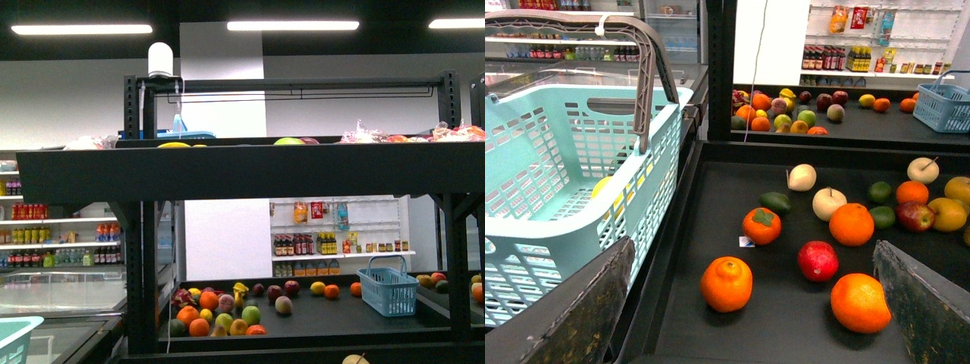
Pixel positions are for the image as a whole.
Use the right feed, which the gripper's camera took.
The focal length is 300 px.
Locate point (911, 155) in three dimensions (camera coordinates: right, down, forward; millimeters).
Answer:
(607, -97, 989)

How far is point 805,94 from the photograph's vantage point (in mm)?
1669

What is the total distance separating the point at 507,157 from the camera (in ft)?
1.45

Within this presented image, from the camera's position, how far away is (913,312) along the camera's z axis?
8.3 cm

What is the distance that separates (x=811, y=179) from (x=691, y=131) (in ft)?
1.27

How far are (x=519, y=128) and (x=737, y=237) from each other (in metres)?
0.47

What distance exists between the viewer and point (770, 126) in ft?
4.13

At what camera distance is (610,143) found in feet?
1.87

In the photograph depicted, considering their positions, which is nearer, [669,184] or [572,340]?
[572,340]

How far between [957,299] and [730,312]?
1.670 feet

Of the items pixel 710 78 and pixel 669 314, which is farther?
pixel 710 78

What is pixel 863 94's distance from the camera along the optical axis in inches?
68.22

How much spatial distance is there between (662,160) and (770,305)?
1.091 feet

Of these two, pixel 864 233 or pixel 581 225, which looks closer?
pixel 581 225

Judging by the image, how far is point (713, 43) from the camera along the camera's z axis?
88.0cm

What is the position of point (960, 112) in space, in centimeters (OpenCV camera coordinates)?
(102.6, -31.9, 131.7)

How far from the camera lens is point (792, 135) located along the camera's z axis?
1.10m
